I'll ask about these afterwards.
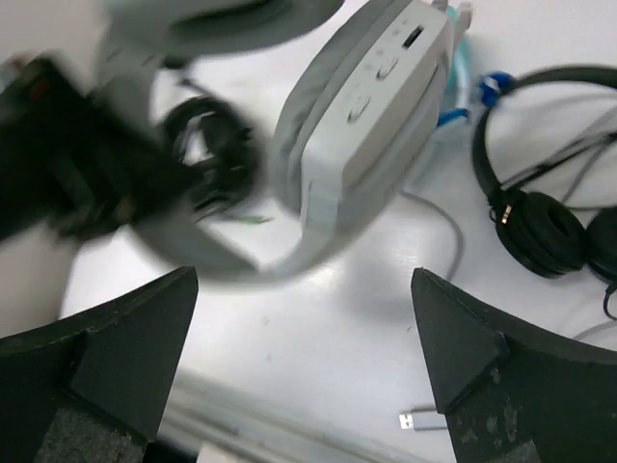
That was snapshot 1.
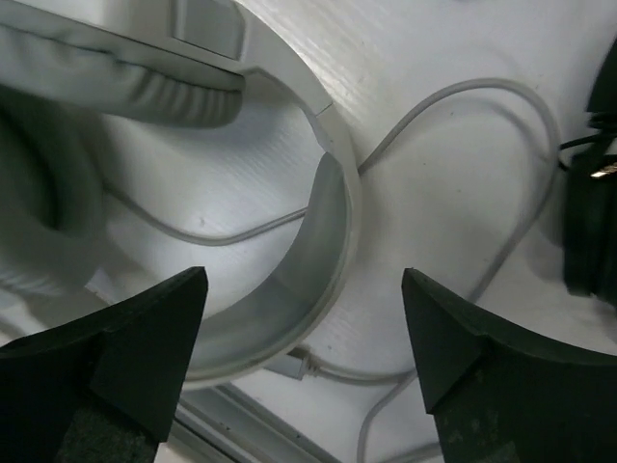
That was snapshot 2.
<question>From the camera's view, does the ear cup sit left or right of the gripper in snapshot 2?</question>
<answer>left</answer>
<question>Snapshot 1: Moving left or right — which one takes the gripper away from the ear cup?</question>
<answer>left</answer>
